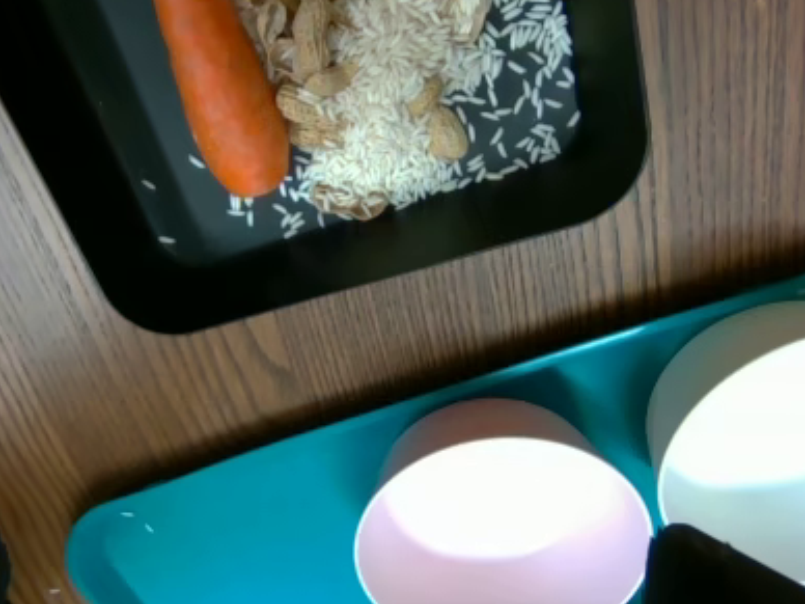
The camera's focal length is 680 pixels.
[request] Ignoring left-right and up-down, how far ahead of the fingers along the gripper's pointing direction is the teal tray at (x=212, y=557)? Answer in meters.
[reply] 0.186 m.
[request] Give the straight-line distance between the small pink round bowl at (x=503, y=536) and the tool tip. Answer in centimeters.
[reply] Estimated at 25.5 cm.
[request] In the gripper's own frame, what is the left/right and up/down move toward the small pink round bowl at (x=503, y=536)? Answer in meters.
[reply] Move 0.085 m right and 0.168 m down.
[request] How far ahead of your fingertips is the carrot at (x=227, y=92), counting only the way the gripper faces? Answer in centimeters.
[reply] Roughly 15.3 cm ahead of the tips.
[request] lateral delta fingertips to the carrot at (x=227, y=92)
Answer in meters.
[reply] I'd say 0.032 m left.
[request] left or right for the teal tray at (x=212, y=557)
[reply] Left, judging by the image.
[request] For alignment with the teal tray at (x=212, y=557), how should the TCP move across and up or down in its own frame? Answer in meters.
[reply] Move 0.060 m left and 0.196 m down.
